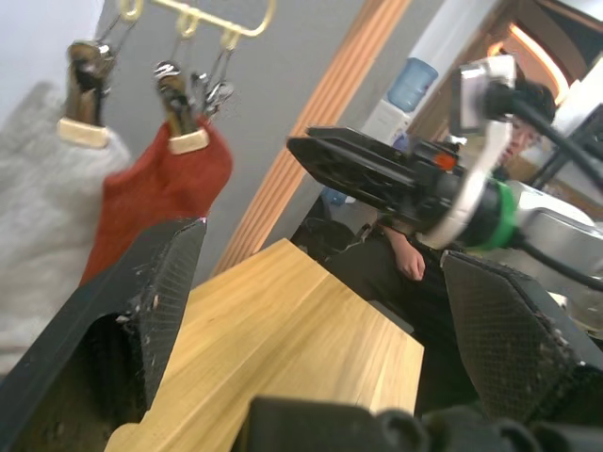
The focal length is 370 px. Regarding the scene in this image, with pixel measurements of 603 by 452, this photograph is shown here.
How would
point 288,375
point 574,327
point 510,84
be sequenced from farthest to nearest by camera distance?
1. point 288,375
2. point 510,84
3. point 574,327

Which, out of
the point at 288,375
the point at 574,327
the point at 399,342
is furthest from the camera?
the point at 399,342

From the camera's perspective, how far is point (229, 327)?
1.165 ft

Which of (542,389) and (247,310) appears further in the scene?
(247,310)

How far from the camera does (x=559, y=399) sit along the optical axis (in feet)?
0.202

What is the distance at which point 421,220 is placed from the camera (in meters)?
0.219

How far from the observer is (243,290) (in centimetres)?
41.2

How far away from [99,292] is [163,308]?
12 millimetres

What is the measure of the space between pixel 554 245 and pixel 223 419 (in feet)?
0.859

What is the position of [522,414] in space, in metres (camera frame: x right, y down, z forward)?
(0.041, 0.035, 0.068)

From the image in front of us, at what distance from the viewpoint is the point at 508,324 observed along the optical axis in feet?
0.239

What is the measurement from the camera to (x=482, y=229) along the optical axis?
0.726 ft

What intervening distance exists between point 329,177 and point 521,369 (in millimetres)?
171

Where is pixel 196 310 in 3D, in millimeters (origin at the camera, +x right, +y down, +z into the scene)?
(-95, 80, 345)

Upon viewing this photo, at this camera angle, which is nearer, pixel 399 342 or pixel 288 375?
pixel 288 375

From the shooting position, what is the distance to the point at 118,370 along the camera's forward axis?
6.1 centimetres

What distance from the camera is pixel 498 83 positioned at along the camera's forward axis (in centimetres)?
18.8

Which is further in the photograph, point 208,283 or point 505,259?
point 208,283

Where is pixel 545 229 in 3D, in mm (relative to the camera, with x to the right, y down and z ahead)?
(149, 4, 223)

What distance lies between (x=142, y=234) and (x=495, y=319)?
0.076 m

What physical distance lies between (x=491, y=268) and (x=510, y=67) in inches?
5.83

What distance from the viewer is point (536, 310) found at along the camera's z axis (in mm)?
67

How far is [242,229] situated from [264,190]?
0.060m
